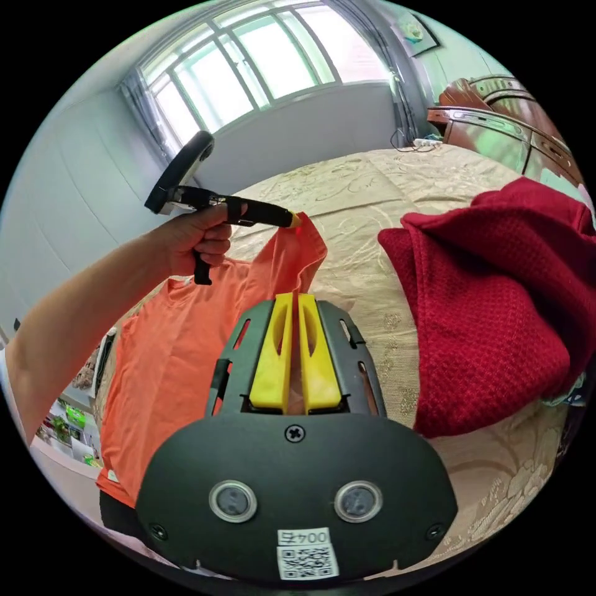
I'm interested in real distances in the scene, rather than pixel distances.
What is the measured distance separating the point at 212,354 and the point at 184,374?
85 millimetres

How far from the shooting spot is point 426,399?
104 millimetres

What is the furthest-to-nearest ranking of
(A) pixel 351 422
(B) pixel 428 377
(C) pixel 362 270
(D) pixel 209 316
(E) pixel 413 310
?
(D) pixel 209 316
(C) pixel 362 270
(E) pixel 413 310
(B) pixel 428 377
(A) pixel 351 422

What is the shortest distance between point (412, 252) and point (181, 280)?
2.245 feet

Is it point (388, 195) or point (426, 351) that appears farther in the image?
point (388, 195)

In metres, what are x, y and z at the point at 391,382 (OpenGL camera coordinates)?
(0.111, -0.095, -0.180)

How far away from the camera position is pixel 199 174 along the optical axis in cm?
171.9

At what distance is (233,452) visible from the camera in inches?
1.54

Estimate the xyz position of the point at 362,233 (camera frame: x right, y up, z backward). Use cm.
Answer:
(13.8, 15.4, -35.1)

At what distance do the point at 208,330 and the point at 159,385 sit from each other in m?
0.191

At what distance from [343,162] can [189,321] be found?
1083 mm

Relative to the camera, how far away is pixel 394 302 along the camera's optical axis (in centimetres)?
24.1

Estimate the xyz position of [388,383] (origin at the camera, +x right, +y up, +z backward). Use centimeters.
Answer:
(10.8, -9.6, -18.0)

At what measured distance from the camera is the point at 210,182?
180.2cm

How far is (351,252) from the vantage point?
0.330 m

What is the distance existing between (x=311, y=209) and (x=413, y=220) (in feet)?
1.115

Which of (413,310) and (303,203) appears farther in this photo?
(303,203)

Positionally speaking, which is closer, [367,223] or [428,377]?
[428,377]

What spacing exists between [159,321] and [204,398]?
1.155 ft

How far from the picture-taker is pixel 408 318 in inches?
8.63

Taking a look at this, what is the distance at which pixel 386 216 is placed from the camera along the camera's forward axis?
0.354 meters

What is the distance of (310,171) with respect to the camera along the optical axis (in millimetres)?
857

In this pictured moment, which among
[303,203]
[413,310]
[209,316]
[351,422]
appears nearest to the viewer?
[351,422]
